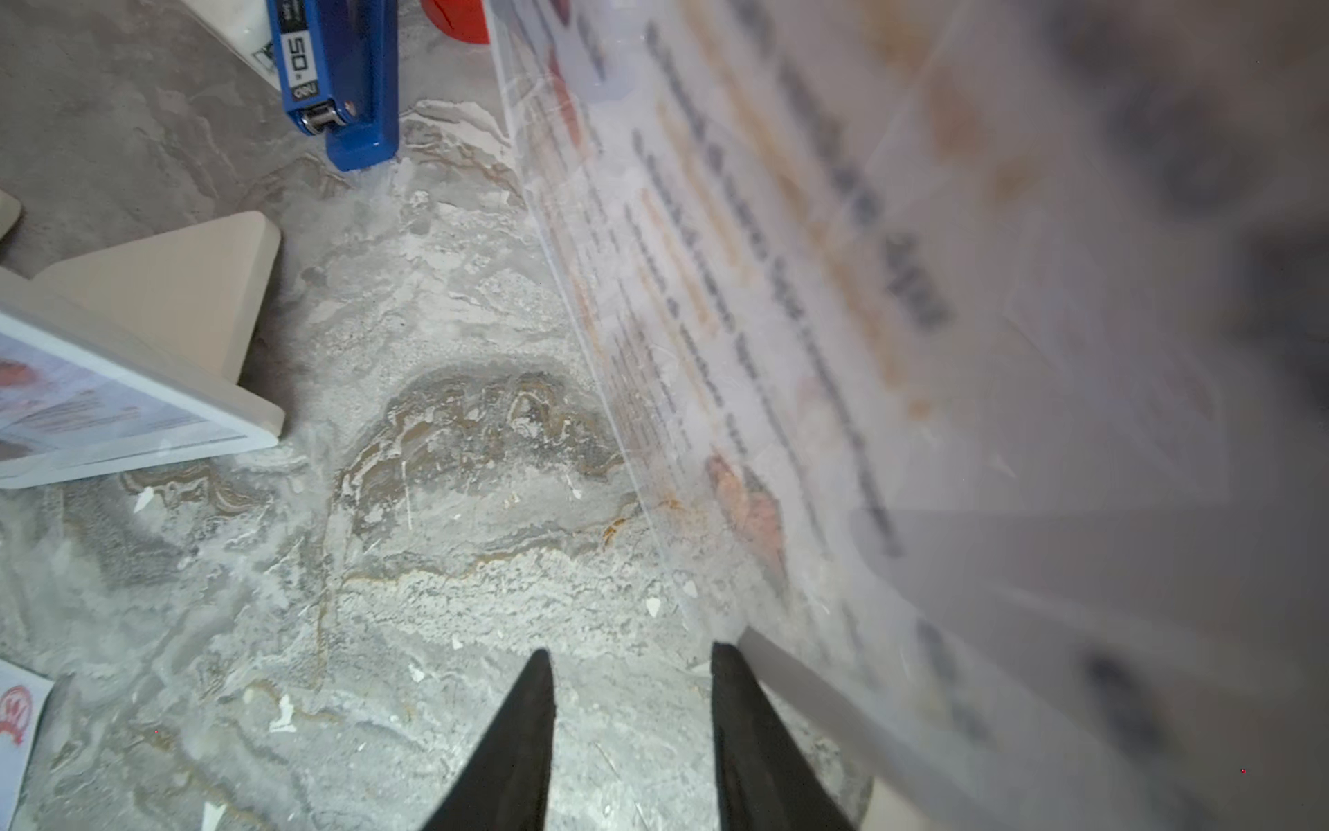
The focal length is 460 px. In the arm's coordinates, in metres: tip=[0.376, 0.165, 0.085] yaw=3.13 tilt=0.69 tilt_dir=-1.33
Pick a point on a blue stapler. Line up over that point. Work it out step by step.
Blue stapler: at (334, 41)
Going straight down, the gripper lands at: (681, 607)
Offset right in the image ≈ -0.138 m
Offset up in the image ≈ 0.209 m
Image right, in the arm's axes = (cos(yaw), sin(yaw)) = (cos(3.13), sin(3.13)) = (-1.000, 0.012)
Image up, in the arm's axes = (-sin(yaw), cos(yaw)) = (-0.012, -1.000)
Move = offset right × image right + offset up × image up = -0.138 × (-1.000, 0.012) + 0.209 × (-0.012, -1.000) = (0.135, -0.211) m
New position = tip + move = (0.376, 0.165) + (0.135, -0.211) = (0.511, -0.046) m
Length of the move = √(0.135² + (-0.211)²) = 0.250 m
Lined up before moving (within 0.02 m)? 0.250 ≥ 0.02, so no
